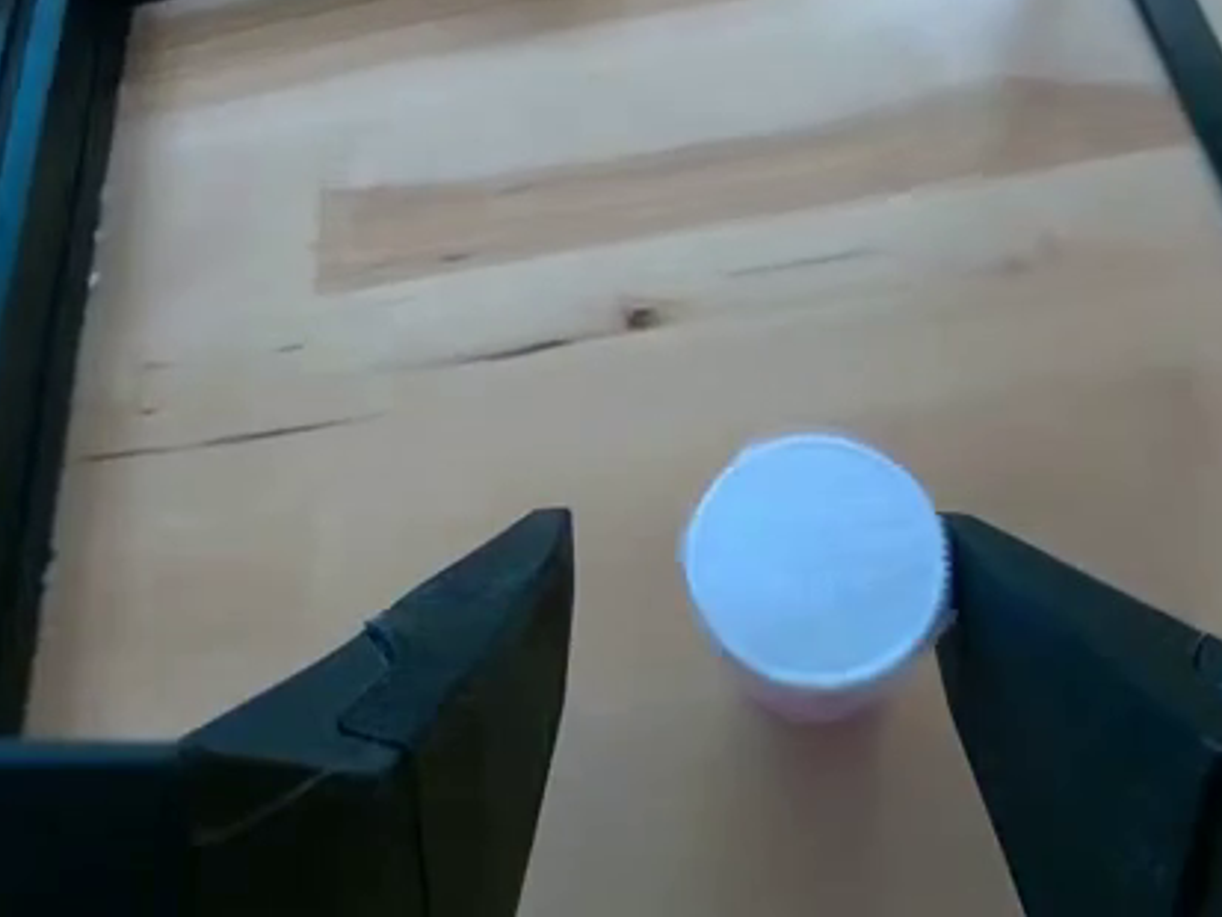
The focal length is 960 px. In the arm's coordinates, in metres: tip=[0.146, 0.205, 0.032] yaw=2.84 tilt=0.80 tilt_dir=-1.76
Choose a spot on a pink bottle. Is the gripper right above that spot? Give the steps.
Pink bottle: at (815, 581)
Going straight down, the gripper lands at: (782, 636)
Error right in the image ≈ 0.005 m
Error up in the image ≈ -0.006 m, ignoring height (the point only appears above the landing spot because of the viewpoint)
Image right, in the arm's axes = (cos(yaw), sin(yaw)) = (cos(2.84), sin(2.84)) = (-0.955, 0.297)
Image up, in the arm's axes = (-sin(yaw), cos(yaw)) = (-0.297, -0.955)
Move = error right * image right + error up * image up = 0.005 * (-0.955, 0.297) + (-0.006) * (-0.297, -0.955) = (-0.003, 0.007) m
Goal = tip + move = (0.146, 0.205) + (-0.003, 0.007) = (0.143, 0.212) m
Length of the move = sqrt((-0.003)^2 + 0.007^2) = 0.008 m
Lined up (within 0.02 m)? 0.008 < 0.02, so yes
